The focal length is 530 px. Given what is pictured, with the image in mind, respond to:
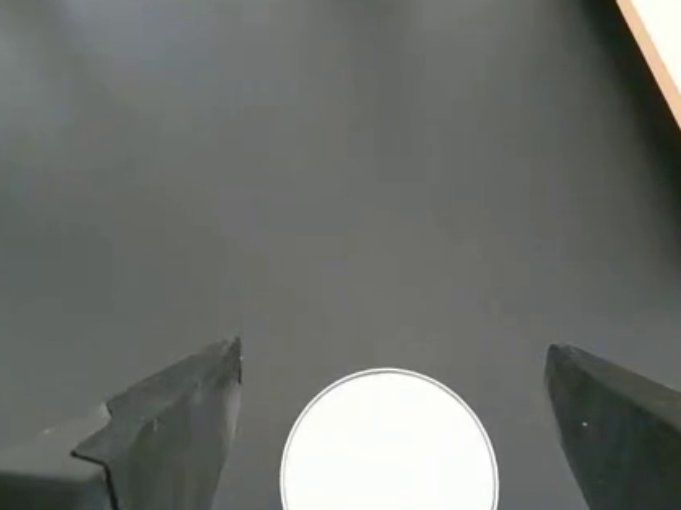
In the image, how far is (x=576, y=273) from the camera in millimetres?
277

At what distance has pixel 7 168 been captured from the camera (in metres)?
0.346

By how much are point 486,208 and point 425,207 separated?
0.116ft

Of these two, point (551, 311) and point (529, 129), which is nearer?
point (551, 311)

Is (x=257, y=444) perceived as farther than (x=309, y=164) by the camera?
No

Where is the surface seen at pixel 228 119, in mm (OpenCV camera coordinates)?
(-74, -89, 352)

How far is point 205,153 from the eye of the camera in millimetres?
339

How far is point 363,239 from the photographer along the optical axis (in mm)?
297

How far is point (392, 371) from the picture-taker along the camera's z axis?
23.0cm

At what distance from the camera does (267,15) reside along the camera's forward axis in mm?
405

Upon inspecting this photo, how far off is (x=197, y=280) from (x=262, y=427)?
91 millimetres

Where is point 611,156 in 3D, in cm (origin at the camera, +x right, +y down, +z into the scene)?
(16.3, -5.9, 31.4)

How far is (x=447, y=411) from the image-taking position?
21.4 cm

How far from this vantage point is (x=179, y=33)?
1.319 ft

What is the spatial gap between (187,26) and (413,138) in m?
0.203

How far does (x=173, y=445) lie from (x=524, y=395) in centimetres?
21.1

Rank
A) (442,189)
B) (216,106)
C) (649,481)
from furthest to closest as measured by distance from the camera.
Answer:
(216,106)
(442,189)
(649,481)

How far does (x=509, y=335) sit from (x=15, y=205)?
30.3cm

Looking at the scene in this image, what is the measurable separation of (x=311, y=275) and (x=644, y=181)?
0.658 ft

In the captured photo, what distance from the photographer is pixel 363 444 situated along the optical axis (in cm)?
21.0

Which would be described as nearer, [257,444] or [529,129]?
[257,444]

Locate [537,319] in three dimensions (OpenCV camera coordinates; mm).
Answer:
(100, 33, 266)

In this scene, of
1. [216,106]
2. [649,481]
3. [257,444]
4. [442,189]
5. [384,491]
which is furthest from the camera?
[216,106]
